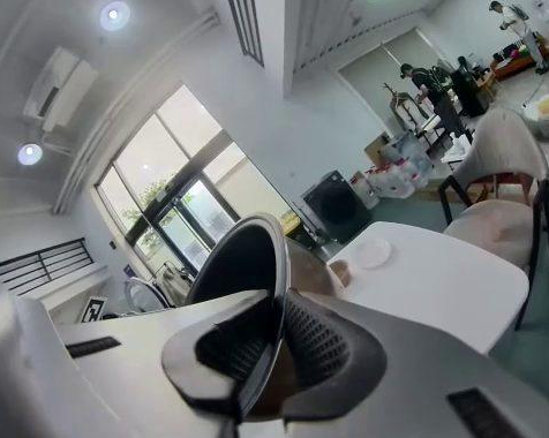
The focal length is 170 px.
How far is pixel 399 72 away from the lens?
270.4 cm

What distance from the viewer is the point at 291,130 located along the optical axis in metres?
3.078

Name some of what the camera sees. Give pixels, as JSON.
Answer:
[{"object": "pot", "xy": [240, 264]}]

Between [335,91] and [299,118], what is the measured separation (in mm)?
972

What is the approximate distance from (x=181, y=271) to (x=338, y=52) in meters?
5.994

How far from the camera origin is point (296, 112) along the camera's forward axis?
3008 millimetres

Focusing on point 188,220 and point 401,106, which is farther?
point 188,220

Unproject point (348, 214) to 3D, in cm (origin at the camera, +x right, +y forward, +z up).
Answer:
(103.6, 232.3, 4.8)

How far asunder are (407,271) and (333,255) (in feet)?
7.150

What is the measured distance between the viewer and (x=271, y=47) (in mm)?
1789

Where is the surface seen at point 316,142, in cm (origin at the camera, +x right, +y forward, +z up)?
(80.2, 308.1, 145.3)

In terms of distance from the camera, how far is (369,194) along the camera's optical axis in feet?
8.351

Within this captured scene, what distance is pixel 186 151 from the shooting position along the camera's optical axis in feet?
11.557

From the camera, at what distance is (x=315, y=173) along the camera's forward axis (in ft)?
10.405

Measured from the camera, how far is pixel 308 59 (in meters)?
2.623

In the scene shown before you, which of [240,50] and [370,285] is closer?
[370,285]

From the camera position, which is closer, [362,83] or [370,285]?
[370,285]

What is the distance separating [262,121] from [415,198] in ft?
9.583
